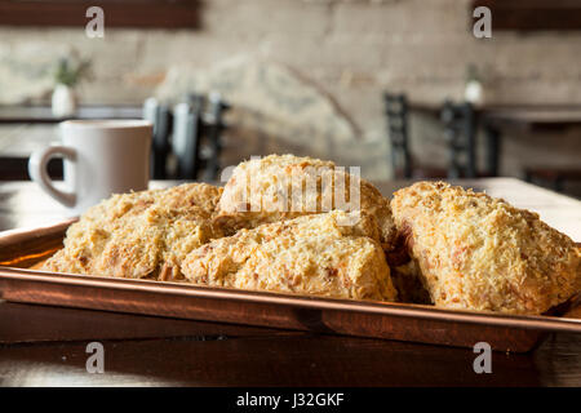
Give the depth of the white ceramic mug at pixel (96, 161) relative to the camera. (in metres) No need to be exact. Its depth is about 0.91 m.
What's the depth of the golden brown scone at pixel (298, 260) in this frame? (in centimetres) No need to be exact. Depth: 63 cm.
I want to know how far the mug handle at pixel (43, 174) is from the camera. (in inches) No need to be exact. Its depth is about 35 in.
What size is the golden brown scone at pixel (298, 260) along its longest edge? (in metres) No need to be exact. About 0.13 m, I think.
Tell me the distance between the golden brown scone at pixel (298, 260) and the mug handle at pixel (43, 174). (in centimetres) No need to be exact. My estimate is 35 cm.
